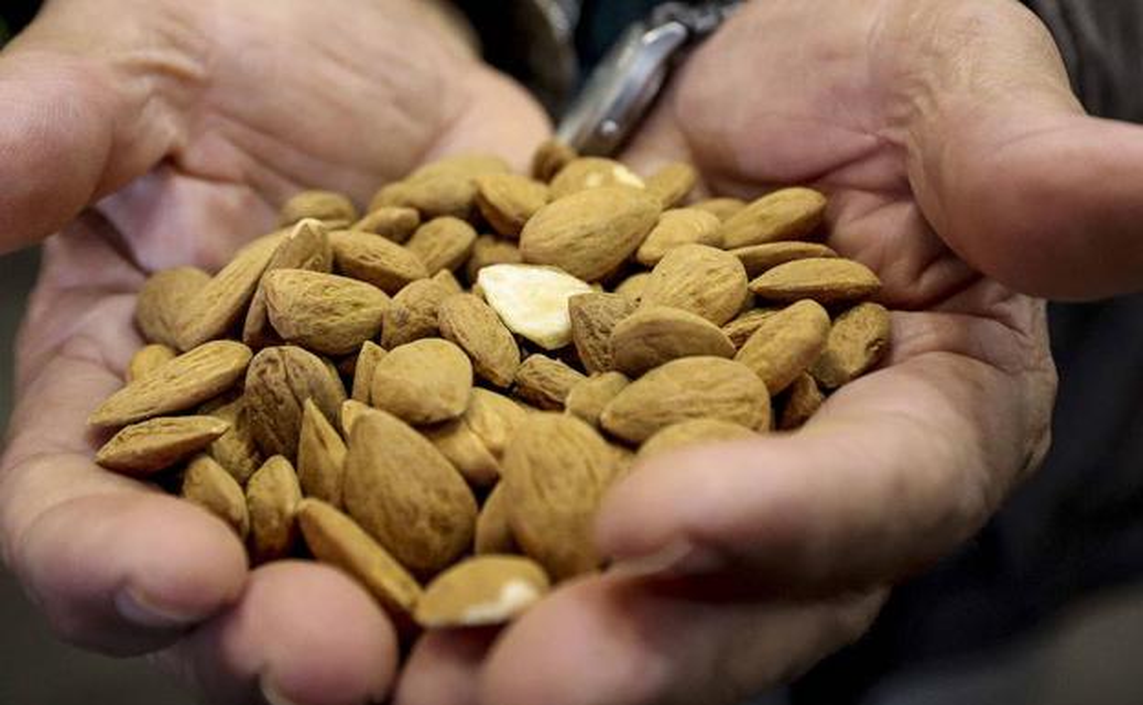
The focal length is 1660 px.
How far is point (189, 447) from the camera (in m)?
0.26
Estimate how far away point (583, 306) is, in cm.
27.0
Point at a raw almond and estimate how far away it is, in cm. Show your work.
Position in the image: (687, 398)
Edges: (603, 411), (764, 385)
Size in pixels = sqrt((764 - 603)^2 + (411 - 385)^2) = 163 px
Physical size ≈ 2.4 cm
Depth = focal length * physical size / size in pixels = 1660 * 2.4 / 163 = 24.4 cm
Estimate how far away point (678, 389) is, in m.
0.24
